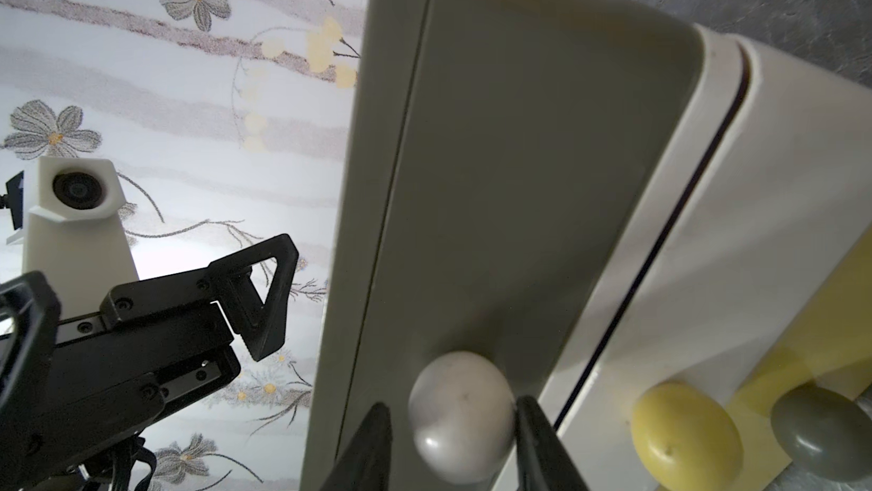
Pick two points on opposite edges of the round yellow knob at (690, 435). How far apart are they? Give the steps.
Real size ≈ 2.9 cm
Edge pixels: (652, 474), (720, 406)
Apparent size = sqrt((720 - 652)^2 + (474 - 406)^2) = 96 px
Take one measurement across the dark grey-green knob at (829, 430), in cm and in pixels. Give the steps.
Real size ≈ 2.7 cm
Edge pixels: (809, 470), (846, 398)
Apparent size = sqrt((846 - 809)^2 + (470 - 398)^2) = 81 px
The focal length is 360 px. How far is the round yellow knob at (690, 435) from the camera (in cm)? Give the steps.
Distance from the camera = focal length * real size / apparent size = 360 * 2.9 / 96 = 10.9 cm
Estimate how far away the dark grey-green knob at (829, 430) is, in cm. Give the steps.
Distance from the camera = focal length * real size / apparent size = 360 * 2.7 / 81 = 12.0 cm
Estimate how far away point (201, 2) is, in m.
0.548
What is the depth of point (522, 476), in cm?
8.3
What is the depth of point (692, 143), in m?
0.082
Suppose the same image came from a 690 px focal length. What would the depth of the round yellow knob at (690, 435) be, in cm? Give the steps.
Distance from the camera = focal length * real size / apparent size = 690 * 2.9 / 96 = 20.8 cm
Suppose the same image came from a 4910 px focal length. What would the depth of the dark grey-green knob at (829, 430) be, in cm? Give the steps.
Distance from the camera = focal length * real size / apparent size = 4910 * 2.7 / 81 = 163.7 cm
